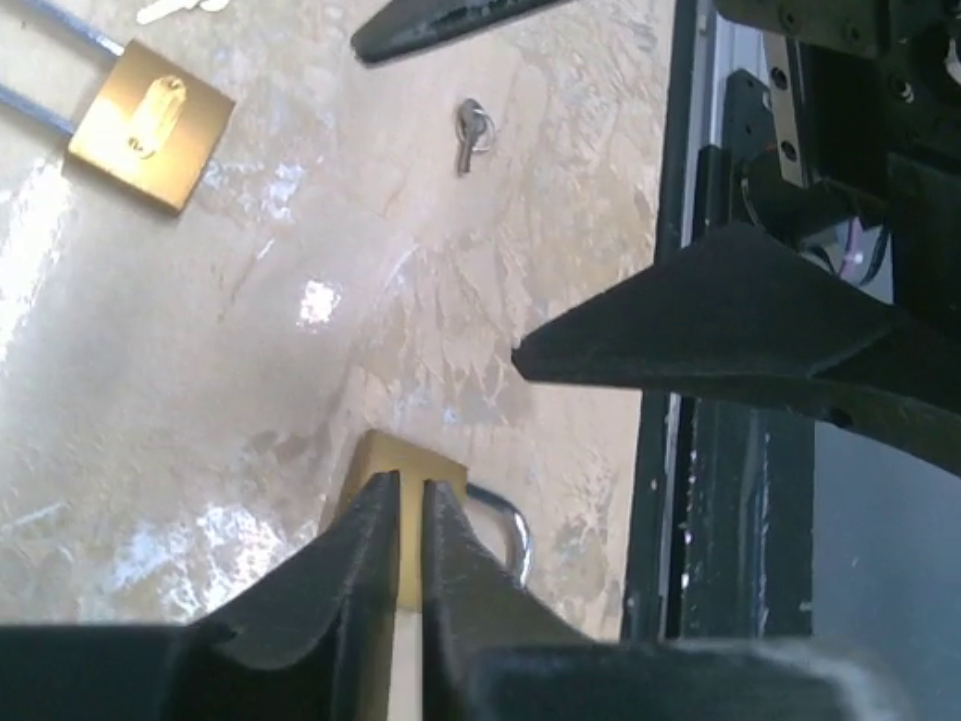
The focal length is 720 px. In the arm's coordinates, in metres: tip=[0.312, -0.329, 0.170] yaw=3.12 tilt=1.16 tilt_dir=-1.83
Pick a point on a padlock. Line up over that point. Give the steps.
Padlock: at (154, 121)
Where the gripper would land: (230, 523)
Offset right in the picture ≈ -0.046 m
Offset up in the picture ≈ 0.150 m
Picture right, in the arm's axes = (cos(yaw), sin(yaw)) = (cos(3.12), sin(3.12)) = (-1.000, 0.022)
Picture up, in the arm's axes = (-sin(yaw), cos(yaw)) = (-0.022, -1.000)
Move = offset right × picture right + offset up × picture up = -0.046 × (-1.000, 0.022) + 0.150 × (-0.022, -1.000) = (0.043, -0.151) m
New position = tip + move = (0.312, -0.329) + (0.043, -0.151) = (0.355, -0.480) m
Distance to move = √(0.043² + (-0.151)²) = 0.157 m
Lined up before the move (within 0.02 m)? 0.157 ≥ 0.02, so no
